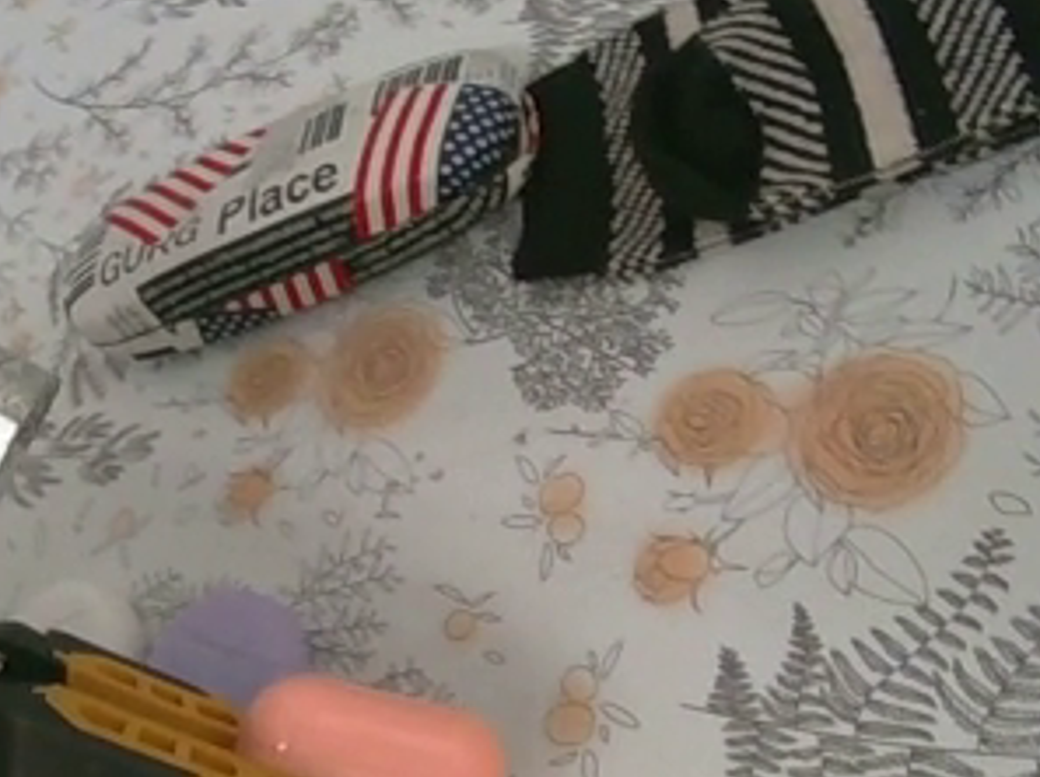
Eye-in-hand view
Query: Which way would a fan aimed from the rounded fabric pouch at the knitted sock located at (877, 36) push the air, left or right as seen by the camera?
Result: Right
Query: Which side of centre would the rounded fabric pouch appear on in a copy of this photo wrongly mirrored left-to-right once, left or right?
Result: Right
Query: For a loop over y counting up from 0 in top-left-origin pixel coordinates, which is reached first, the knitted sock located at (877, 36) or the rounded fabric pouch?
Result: The knitted sock
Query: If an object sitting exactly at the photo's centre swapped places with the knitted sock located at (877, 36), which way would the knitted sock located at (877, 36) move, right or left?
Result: Left
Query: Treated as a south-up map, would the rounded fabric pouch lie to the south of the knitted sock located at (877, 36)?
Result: No
